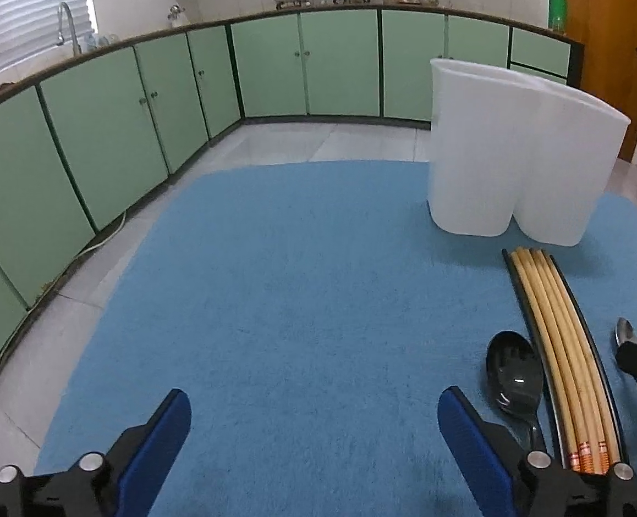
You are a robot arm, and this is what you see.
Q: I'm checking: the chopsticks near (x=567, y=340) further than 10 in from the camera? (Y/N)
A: N.
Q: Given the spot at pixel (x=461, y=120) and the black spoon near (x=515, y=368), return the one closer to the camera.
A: The black spoon near (x=515, y=368).
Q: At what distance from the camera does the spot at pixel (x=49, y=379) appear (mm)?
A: Around 717 mm.
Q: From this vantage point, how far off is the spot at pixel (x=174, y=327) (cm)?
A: Around 18.6 cm.
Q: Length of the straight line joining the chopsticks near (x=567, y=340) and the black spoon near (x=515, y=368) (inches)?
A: Around 2.0 in.
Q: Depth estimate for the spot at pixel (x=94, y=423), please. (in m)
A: Around 0.137 m.
